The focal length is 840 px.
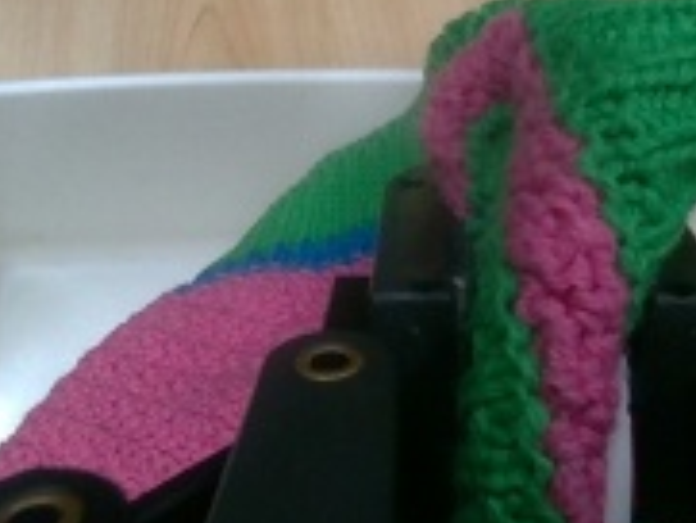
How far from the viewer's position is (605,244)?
7.5 centimetres

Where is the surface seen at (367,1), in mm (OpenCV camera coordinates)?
(8, -101, 321)

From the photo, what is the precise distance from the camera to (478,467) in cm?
7.6

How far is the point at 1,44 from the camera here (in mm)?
301

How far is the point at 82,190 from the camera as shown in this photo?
0.24 metres

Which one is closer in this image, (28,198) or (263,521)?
(263,521)

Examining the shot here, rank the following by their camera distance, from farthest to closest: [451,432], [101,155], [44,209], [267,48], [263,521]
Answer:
[267,48]
[44,209]
[101,155]
[451,432]
[263,521]

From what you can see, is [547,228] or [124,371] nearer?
[547,228]

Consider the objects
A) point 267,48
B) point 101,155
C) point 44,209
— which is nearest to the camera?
point 101,155

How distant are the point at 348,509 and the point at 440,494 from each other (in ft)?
0.09

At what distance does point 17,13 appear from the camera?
305 millimetres

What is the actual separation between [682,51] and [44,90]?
0.515 ft

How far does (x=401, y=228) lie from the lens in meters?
0.09

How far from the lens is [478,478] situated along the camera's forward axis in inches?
2.98

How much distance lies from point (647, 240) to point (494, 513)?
0.03 meters

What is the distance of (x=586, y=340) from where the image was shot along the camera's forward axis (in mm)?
74

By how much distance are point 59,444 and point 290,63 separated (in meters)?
0.24

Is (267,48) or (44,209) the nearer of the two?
(44,209)

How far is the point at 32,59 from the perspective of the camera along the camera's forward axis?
30.1 centimetres

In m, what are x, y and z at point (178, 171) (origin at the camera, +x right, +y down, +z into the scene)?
(-0.046, -0.026, 0.238)

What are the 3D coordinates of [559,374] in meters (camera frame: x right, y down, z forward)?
(0.019, 0.010, 0.073)

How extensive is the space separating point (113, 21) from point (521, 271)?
0.27 m

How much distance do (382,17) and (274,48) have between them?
44 millimetres
